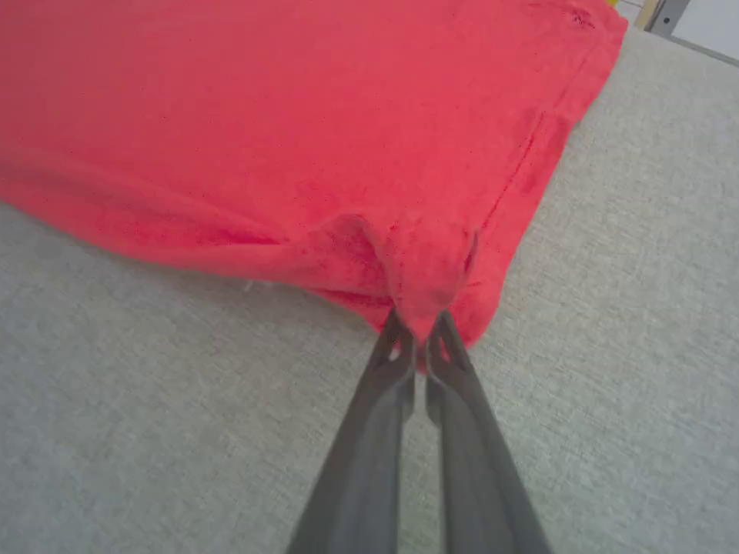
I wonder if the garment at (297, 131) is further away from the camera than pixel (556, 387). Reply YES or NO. YES.
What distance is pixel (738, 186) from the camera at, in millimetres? That's 172 mm.
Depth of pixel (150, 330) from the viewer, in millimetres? 153 mm.
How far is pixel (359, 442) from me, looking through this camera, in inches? The depth is 2.5 in.
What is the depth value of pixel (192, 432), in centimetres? 13.7 cm.
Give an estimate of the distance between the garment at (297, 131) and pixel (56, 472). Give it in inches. I get 6.5 in.
